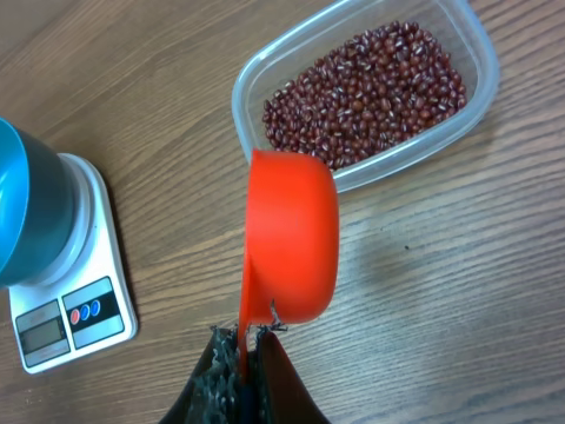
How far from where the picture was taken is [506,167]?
272 mm

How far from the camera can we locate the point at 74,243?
35.6 centimetres

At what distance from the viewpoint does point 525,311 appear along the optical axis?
25.4cm

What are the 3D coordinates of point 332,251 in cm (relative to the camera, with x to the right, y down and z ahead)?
(1.3, 1.0, 10.2)

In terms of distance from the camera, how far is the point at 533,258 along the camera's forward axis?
10.15 inches

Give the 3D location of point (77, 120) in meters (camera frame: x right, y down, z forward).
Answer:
(-0.246, -0.110, 0.438)

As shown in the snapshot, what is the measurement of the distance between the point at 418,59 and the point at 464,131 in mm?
71

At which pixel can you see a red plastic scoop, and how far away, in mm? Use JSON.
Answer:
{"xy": [291, 236], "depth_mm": 96}

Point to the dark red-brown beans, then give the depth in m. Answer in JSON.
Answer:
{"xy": [364, 87], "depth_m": 0.268}

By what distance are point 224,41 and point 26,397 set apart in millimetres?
435

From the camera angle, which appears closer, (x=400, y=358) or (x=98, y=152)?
(x=400, y=358)

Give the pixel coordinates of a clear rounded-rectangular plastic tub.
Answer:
(476, 53)

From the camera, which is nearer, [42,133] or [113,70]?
[113,70]

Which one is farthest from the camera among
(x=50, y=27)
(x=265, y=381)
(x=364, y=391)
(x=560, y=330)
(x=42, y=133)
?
(x=50, y=27)

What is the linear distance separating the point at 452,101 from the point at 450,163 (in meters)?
0.049

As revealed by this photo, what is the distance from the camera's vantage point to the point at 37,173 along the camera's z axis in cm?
31.7

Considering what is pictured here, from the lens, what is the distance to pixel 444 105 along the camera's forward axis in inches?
10.07

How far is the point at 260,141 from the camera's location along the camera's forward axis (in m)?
0.277

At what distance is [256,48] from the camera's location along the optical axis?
0.363 m

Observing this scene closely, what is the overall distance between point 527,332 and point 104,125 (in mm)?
433
